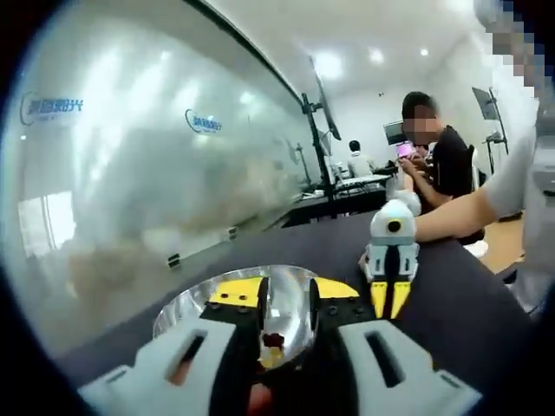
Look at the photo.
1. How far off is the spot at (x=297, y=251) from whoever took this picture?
~52.9 centimeters
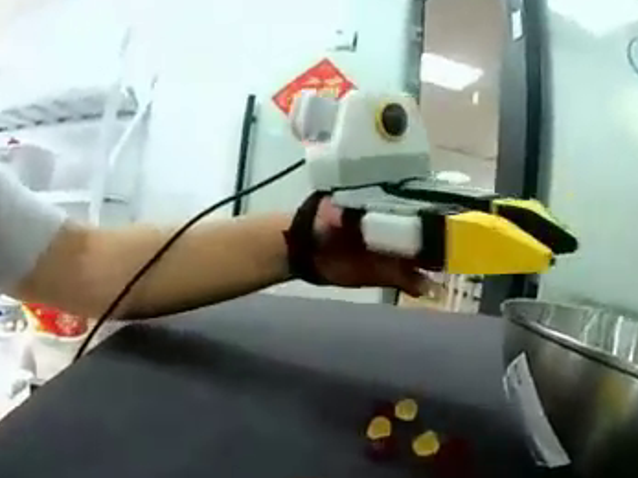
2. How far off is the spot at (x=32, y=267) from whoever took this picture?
~29.4 centimeters
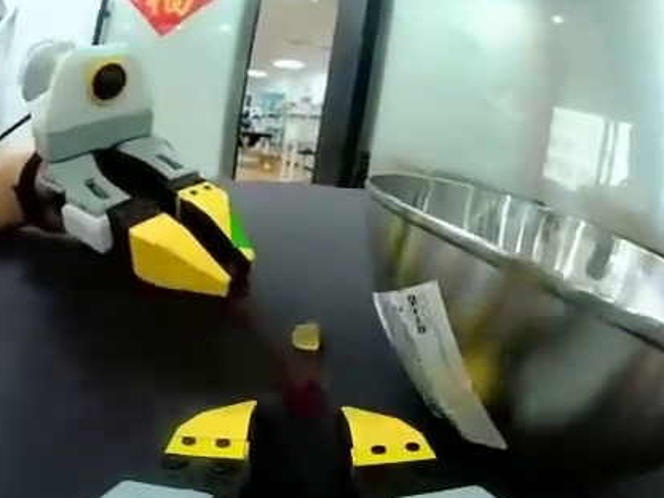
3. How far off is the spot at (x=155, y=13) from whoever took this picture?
~114.4 centimeters
